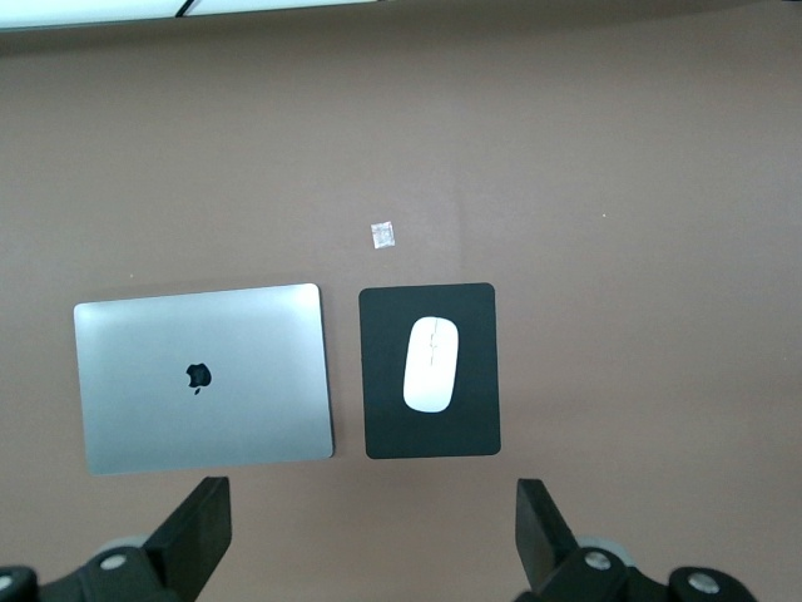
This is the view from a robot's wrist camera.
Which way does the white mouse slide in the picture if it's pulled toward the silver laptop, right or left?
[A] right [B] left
B

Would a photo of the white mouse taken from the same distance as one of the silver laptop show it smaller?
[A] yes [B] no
A

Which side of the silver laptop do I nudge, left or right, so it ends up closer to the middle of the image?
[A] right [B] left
B

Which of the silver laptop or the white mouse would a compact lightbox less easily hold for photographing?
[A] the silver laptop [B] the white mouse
A

